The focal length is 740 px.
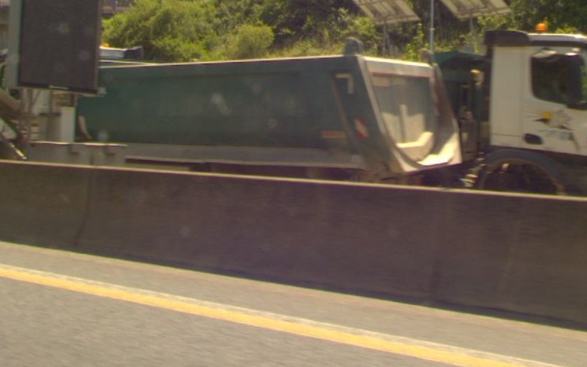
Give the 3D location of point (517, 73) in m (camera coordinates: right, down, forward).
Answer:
(3.53, -1.66, 11.42)

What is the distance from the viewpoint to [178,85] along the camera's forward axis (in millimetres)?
11769

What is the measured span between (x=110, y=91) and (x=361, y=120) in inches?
192

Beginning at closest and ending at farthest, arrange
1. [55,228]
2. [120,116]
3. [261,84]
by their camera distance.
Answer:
[55,228]
[261,84]
[120,116]

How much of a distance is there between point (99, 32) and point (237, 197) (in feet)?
16.6

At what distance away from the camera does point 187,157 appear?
38.3 ft

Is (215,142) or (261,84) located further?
(215,142)

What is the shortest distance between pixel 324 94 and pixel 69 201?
368 cm

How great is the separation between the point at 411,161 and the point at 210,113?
327cm

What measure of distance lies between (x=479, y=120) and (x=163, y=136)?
542 centimetres

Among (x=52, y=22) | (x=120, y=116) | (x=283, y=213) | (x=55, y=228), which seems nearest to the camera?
(x=283, y=213)

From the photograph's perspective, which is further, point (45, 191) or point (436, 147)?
point (436, 147)

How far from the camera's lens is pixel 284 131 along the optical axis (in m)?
10.7

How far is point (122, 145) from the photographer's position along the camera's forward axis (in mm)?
10482

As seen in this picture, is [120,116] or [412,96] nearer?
[412,96]

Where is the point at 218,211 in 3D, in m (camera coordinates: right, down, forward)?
(-0.69, 0.24, 7.08)

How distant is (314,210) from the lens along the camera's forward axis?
21.3 feet

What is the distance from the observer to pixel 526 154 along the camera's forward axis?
37.1 ft

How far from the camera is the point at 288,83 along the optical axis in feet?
34.6

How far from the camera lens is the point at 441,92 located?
1169 centimetres

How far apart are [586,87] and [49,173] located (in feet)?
24.9

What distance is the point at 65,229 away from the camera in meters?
8.11

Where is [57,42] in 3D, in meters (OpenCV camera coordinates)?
(-3.25, -1.88, 10.32)
